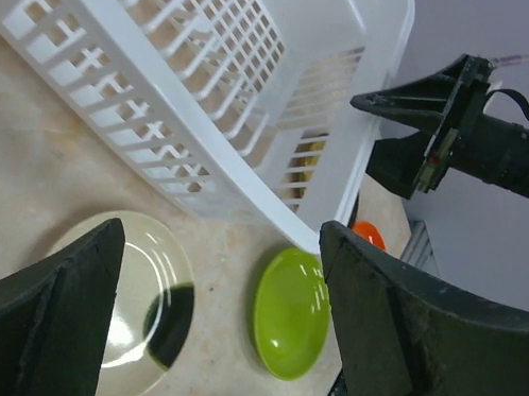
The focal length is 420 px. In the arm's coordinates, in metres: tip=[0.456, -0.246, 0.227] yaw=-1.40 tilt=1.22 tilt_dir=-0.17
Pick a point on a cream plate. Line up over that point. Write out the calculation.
Cream plate: at (154, 299)
Going straight down, the gripper lands at: (34, 251)
Error right in the image ≈ 0.107 m
Error up in the image ≈ -0.039 m
Image right, in the arm's axes = (cos(yaw), sin(yaw)) = (cos(-1.40), sin(-1.40)) = (0.170, -0.985)
Image up, in the arm's axes = (-sin(yaw), cos(yaw)) = (0.985, 0.170)
Move = error right × image right + error up × image up = 0.107 × (0.170, -0.985) + (-0.039) × (0.985, 0.170) = (-0.020, -0.112) m
Goal = tip + move = (0.456, -0.246) + (-0.020, -0.112) = (0.436, -0.358) m
Length of the move = √((-0.020)² + (-0.112)²) = 0.114 m
Lined up before moving (within 0.02 m)? 0.114 ≥ 0.02, so no
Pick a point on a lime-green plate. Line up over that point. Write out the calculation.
Lime-green plate: at (291, 314)
Going straight down, the gripper lands at: (34, 251)
Error right in the image ≈ 0.312 m
Error up in the image ≈ -0.065 m
Image right, in the arm's axes = (cos(yaw), sin(yaw)) = (cos(-1.40), sin(-1.40)) = (0.170, -0.985)
Image up, in the arm's axes = (-sin(yaw), cos(yaw)) = (0.985, 0.170)
Move = error right × image right + error up × image up = 0.312 × (0.170, -0.985) + (-0.065) × (0.985, 0.170) = (-0.011, -0.318) m
Goal = tip + move = (0.456, -0.246) + (-0.011, -0.318) = (0.445, -0.564) m
Length of the move = √((-0.011)² + (-0.318)²) = 0.318 m
Lined up before moving (within 0.02 m)? 0.318 ≥ 0.02, so no
